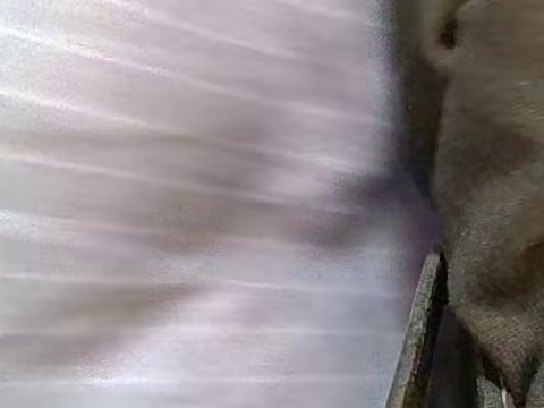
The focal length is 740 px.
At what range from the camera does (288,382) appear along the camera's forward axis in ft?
0.463

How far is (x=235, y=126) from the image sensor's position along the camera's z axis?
0.136 metres

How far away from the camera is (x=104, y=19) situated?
0.417 ft

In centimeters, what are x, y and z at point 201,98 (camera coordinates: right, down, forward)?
(-1.1, -1.8, 13.3)

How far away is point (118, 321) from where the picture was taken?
0.430ft

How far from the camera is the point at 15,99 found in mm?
124

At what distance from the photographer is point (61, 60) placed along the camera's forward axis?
126 millimetres

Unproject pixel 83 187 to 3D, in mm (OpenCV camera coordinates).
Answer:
(-29, -2, 128)

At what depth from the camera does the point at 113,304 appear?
13.1 cm

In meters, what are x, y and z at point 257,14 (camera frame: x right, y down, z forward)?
(-0.002, -0.033, 0.135)

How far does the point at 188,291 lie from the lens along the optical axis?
0.135m

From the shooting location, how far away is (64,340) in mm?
128
